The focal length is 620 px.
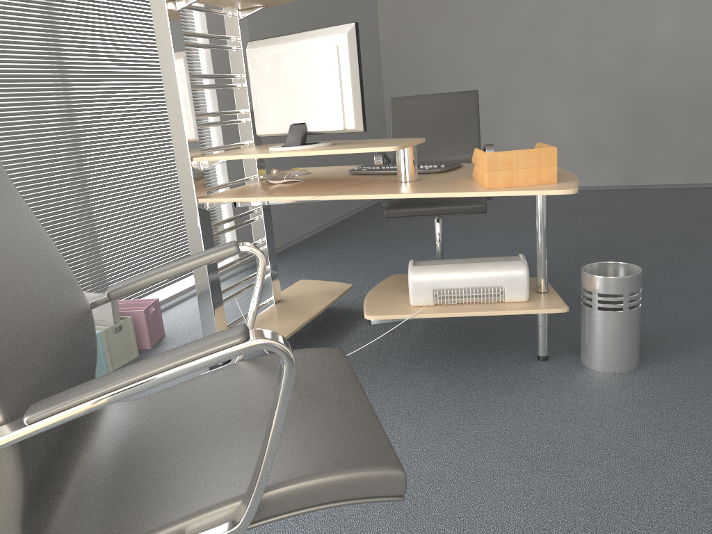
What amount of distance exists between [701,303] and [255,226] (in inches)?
83.0

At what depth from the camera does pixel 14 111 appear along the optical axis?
8.85 feet

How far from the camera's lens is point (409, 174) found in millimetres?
2320

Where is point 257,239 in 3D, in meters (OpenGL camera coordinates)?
(-0.46, 0.13, -2.90)

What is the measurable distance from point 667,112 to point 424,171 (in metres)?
4.25

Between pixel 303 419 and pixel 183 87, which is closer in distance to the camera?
pixel 303 419

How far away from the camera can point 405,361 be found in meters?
2.52

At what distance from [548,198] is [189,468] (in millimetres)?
5414

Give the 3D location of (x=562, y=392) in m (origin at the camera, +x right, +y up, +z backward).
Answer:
(0.72, -0.44, -2.16)

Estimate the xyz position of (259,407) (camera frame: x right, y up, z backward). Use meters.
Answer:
(-0.17, -0.24, -1.07)

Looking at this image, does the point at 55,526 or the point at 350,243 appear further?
the point at 350,243

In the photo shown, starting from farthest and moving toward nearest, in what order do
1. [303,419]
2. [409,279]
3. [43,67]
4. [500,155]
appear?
1. [43,67]
2. [409,279]
3. [500,155]
4. [303,419]

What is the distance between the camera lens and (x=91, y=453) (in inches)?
41.6

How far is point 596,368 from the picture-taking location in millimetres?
2294

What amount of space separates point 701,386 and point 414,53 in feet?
16.7

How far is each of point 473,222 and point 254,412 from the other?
4.24 m

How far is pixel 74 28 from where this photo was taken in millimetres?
2976

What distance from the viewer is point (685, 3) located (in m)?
5.42

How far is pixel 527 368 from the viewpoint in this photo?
2.37m

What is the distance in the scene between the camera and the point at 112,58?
10.5 ft

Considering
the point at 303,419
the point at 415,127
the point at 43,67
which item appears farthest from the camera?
the point at 415,127

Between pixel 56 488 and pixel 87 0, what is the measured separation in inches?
111
